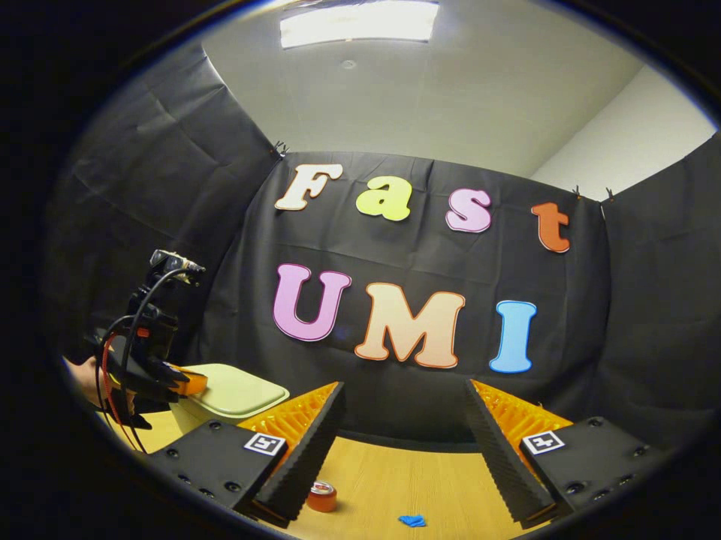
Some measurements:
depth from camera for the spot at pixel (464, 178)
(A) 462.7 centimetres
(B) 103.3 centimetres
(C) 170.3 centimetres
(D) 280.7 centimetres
B
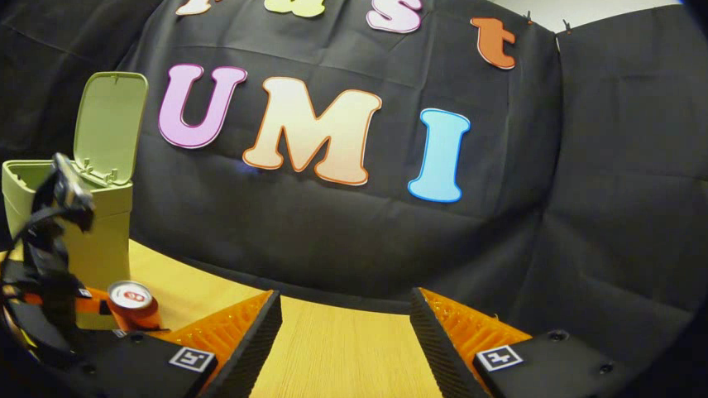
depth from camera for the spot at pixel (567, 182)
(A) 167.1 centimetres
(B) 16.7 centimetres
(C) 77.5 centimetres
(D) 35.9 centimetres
C
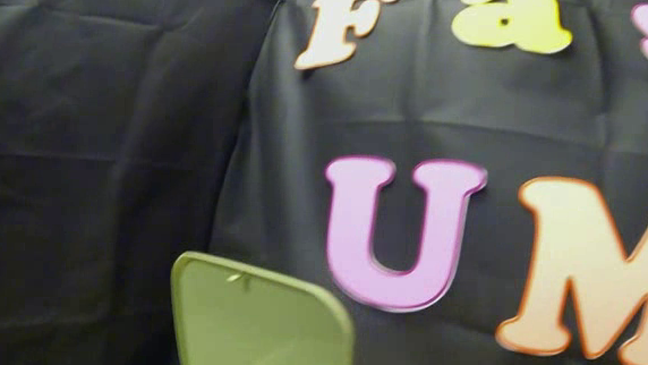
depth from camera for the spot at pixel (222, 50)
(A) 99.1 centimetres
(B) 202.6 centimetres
A
